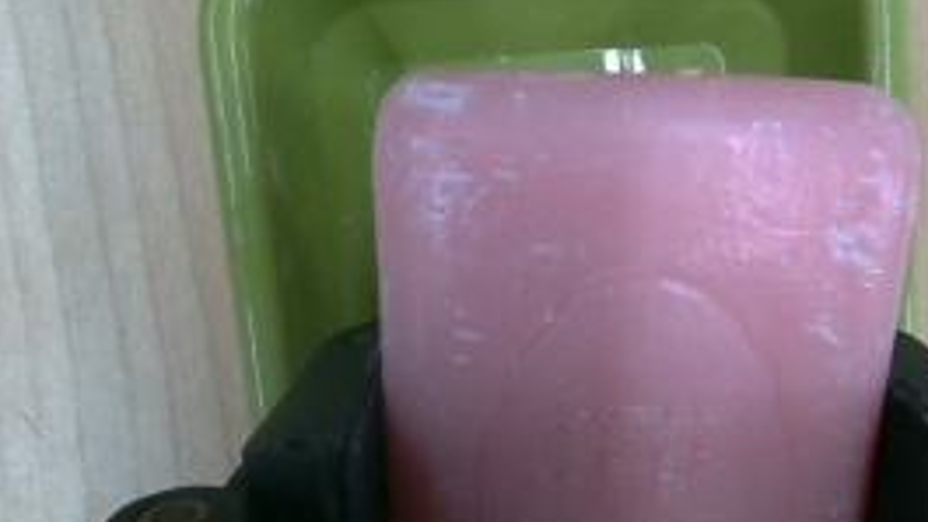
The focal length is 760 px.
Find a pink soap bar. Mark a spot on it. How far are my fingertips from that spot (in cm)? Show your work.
Where the fingertips would meet: at (629, 394), depth ≈ 11.2 cm
Pink soap bar: at (646, 225), depth ≈ 6.5 cm
Forward = object depth − fingertip depth = 6.5 − 11.2 = -4.7 cm
Right of the fingertips ≈ -0.2 cm
Down from the fingertips ≈ -1.7 cm
Straight-line distance = √(forward² + right² + down²) = √((-4.7)² + (-0.2)² + (-1.7)²) = 5.0 cm
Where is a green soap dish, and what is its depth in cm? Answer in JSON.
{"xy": [341, 8], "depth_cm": 10.8}
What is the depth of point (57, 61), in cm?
12.5
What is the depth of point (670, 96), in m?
0.064
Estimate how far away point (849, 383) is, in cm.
7.1
